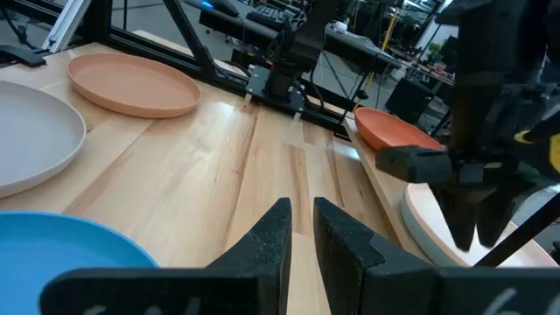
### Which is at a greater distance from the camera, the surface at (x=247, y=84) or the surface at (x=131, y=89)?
the surface at (x=247, y=84)

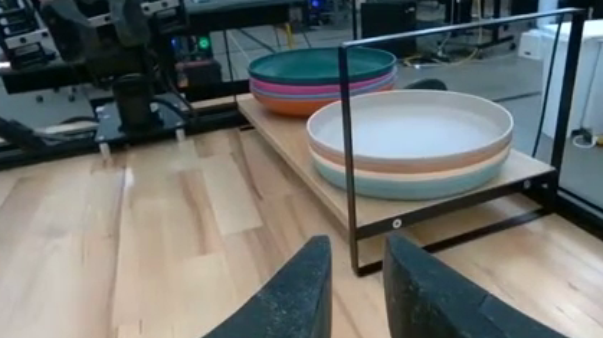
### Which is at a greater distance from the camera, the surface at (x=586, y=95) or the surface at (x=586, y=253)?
the surface at (x=586, y=95)

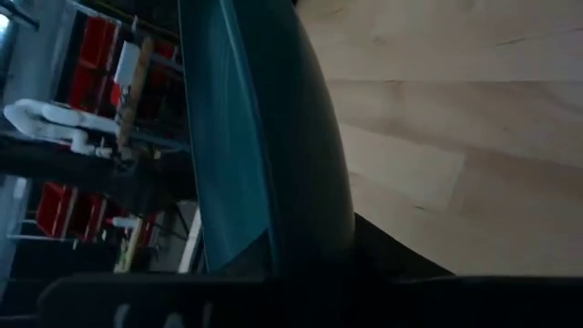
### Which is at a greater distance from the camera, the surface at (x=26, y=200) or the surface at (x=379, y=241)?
the surface at (x=26, y=200)

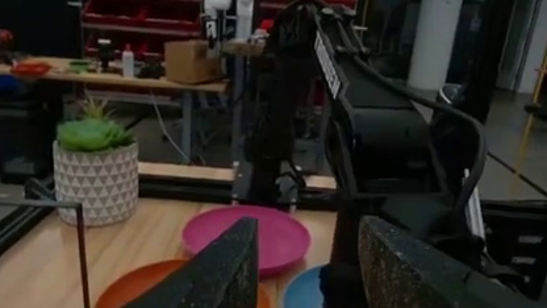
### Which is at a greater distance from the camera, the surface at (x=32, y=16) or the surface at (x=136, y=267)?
the surface at (x=32, y=16)

